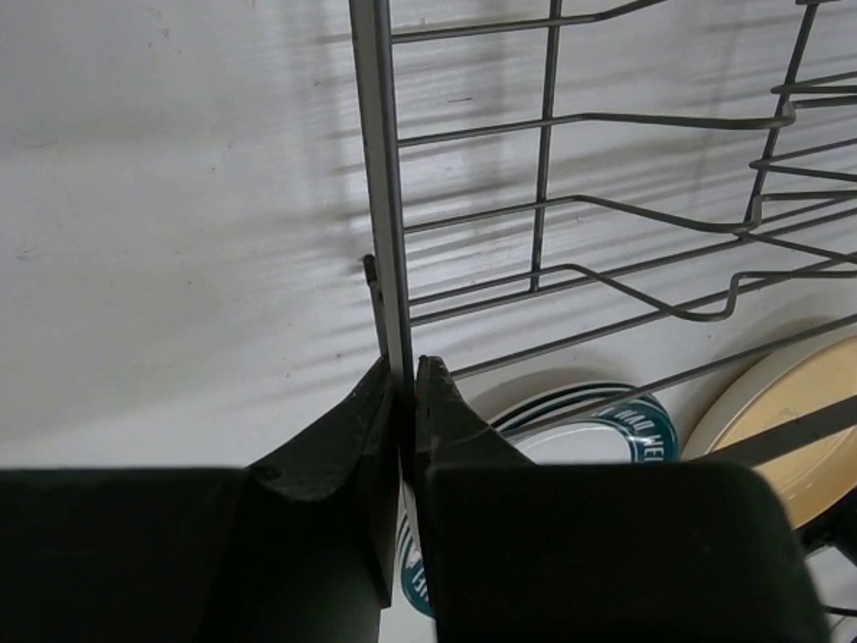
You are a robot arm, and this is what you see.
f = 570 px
[request] Looking at this frame, how far are the fingertips from the cream plate at column 820, row 372? (in cm)
[reply] 35.1 cm
